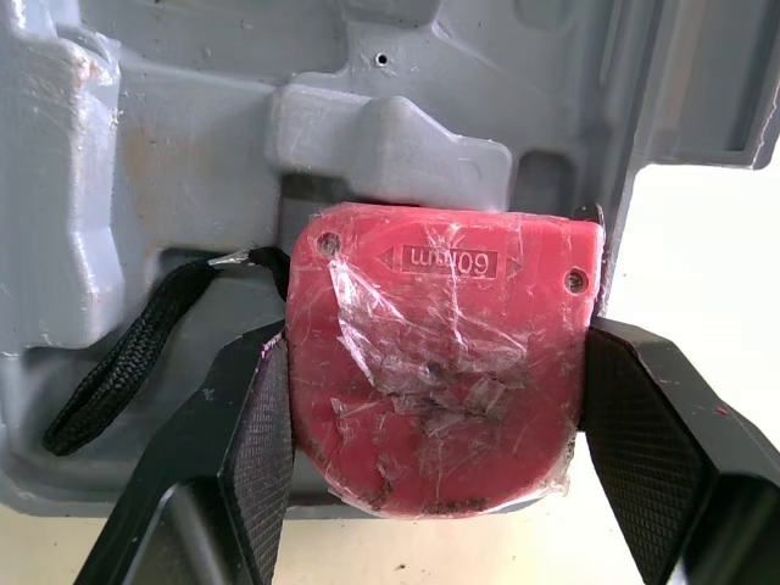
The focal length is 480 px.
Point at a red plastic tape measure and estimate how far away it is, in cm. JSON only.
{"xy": [436, 323], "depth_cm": 8.5}
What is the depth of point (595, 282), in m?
0.087
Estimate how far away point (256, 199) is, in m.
0.095
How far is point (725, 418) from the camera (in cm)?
6.2
